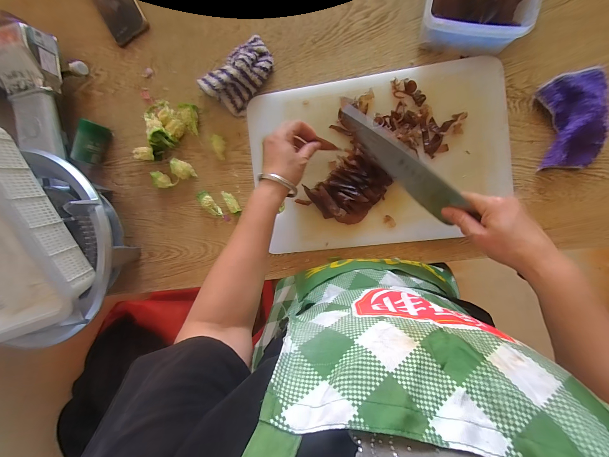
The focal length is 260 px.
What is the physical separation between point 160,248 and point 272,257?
0.775ft

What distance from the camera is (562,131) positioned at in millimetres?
405

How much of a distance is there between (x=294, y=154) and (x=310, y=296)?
201mm

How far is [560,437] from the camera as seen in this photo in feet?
0.461

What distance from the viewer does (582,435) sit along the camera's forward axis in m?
0.141

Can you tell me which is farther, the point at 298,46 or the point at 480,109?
the point at 298,46

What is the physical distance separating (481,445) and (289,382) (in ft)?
0.365

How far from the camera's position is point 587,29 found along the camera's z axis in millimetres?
415

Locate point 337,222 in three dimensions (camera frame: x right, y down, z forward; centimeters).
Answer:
(5.9, -1.2, 46.4)

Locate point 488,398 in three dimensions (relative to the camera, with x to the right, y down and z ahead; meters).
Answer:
(0.111, 0.103, 0.155)

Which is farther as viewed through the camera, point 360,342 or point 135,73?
point 135,73

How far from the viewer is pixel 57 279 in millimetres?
368

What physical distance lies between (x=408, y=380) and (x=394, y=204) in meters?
0.333

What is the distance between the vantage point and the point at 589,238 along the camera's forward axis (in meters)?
0.430

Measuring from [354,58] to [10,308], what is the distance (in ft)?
2.500

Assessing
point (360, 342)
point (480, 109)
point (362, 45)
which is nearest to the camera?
point (360, 342)

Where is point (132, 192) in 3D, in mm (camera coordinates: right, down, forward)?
(-350, -72, 521)

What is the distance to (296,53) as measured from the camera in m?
0.471

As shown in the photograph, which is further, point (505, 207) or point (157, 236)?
point (157, 236)

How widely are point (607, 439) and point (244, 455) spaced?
196 millimetres

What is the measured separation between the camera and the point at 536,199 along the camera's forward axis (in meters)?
0.431

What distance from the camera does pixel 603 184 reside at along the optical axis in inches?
16.08

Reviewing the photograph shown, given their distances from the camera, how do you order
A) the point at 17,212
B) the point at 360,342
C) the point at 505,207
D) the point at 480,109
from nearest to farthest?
1. the point at 360,342
2. the point at 505,207
3. the point at 17,212
4. the point at 480,109
